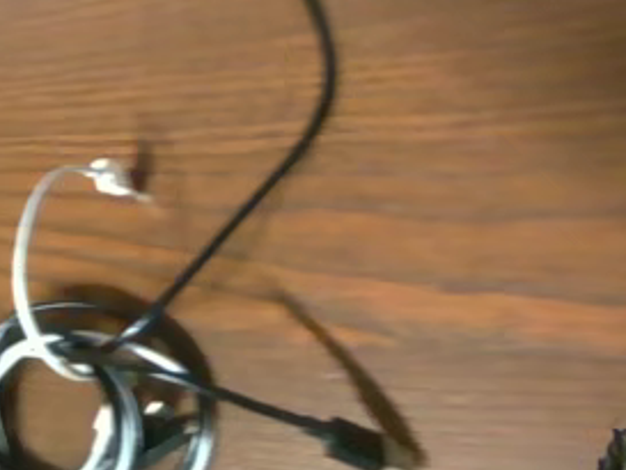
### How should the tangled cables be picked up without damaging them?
Lift the whole bundle gently from underneath rather than tugging on a single loose end.

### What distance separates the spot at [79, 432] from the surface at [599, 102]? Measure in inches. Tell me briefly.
It's about 9.6 inches.

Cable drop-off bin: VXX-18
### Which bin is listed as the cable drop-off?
The cable drop-off bin is VXX-18.

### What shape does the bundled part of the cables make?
It is wound into a round, ring-like loop.

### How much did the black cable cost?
Can't tell from the photo.

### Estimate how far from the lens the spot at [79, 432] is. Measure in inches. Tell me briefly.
It's roughly 12.5 inches from the lens.

